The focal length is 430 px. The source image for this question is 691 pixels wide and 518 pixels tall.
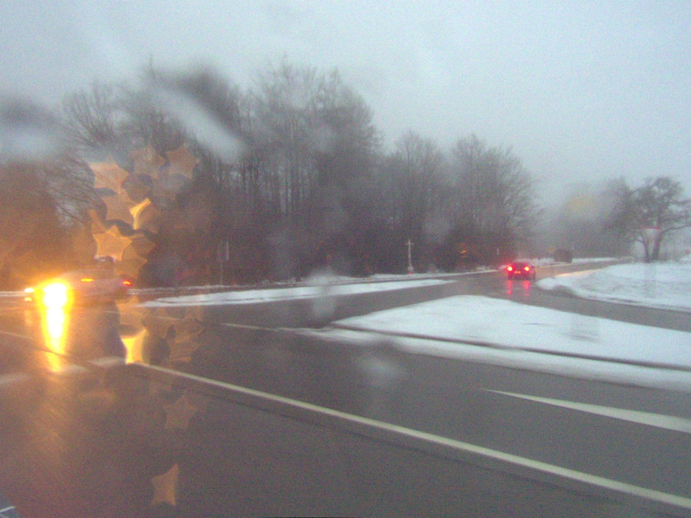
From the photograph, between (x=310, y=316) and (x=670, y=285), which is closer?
(x=310, y=316)

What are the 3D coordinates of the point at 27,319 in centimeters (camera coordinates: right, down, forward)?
(-941, 174, 1208)

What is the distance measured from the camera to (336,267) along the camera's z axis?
148ft

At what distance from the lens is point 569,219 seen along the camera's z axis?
3534 cm

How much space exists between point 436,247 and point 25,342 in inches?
2067

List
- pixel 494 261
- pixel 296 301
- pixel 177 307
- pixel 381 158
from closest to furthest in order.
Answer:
pixel 381 158 < pixel 177 307 < pixel 296 301 < pixel 494 261

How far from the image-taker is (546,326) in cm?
871

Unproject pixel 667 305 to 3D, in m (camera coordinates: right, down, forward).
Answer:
(11.08, 1.55, 15.80)

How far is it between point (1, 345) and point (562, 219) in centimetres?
3668

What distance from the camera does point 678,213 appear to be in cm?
1765

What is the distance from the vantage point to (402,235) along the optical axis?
55.3m

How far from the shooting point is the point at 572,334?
7.96m

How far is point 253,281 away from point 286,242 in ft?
21.6

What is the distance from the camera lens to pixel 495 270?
6494 cm

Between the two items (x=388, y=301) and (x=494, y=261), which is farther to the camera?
(x=494, y=261)

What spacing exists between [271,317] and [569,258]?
99.9ft

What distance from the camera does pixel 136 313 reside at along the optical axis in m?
13.8

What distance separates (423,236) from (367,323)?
5126cm

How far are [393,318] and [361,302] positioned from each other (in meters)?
6.60

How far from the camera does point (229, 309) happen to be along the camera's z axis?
48.7 feet

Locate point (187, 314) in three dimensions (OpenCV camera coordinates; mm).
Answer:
(-4928, 1696, 13067)

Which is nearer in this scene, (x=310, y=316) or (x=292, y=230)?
(x=310, y=316)

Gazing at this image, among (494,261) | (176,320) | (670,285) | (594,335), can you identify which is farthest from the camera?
(494,261)
